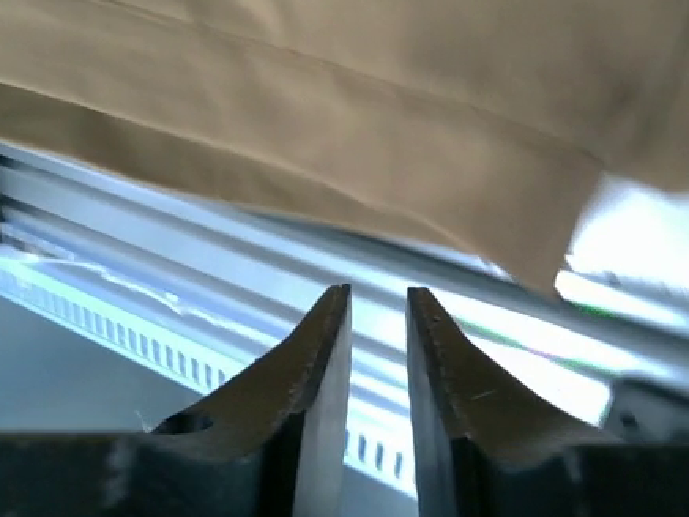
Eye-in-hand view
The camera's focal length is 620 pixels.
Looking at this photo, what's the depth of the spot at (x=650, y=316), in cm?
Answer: 24.0 centimeters or so.
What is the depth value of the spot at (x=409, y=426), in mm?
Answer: It's about 319 millimeters away.
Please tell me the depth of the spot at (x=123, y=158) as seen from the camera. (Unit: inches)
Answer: 12.2 inches or so.
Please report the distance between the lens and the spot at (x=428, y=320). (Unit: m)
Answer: Close to 0.119 meters.
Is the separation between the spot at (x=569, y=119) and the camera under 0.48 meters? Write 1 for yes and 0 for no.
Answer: 1
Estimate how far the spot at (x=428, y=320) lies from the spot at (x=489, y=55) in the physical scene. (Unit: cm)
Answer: Approximately 13.0 centimeters.
